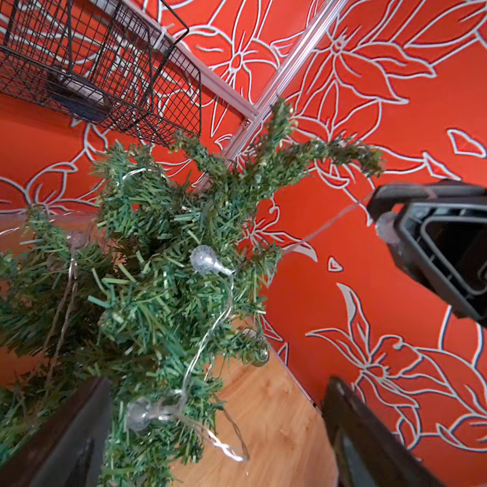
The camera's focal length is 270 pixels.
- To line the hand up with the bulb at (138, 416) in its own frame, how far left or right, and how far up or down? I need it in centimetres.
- 4.7 centimetres left, 7.3 centimetres down.
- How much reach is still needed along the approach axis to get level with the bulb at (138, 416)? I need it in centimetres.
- 3.6 centimetres.
